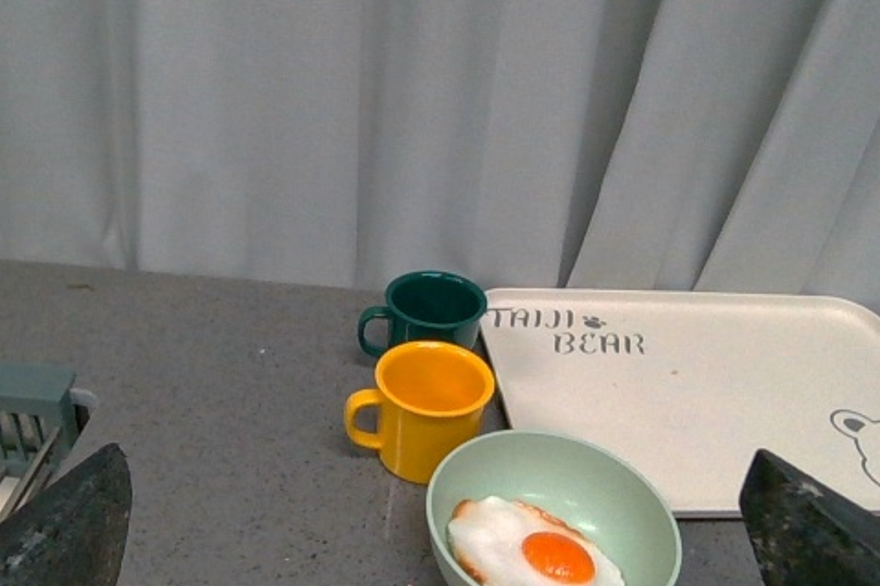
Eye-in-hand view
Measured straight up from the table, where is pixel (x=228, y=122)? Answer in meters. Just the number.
0.152
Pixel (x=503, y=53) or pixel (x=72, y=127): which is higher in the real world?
pixel (x=503, y=53)
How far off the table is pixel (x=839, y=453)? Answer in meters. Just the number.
0.000
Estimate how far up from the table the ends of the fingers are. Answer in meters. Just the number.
0.274
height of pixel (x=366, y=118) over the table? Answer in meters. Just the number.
0.162
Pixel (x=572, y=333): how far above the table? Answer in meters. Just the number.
0.000
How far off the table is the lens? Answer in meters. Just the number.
0.345
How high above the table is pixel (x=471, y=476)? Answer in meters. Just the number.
0.038
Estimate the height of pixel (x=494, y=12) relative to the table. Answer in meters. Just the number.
0.251
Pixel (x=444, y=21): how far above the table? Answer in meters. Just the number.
0.242
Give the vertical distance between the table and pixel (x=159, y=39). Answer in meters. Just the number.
0.215
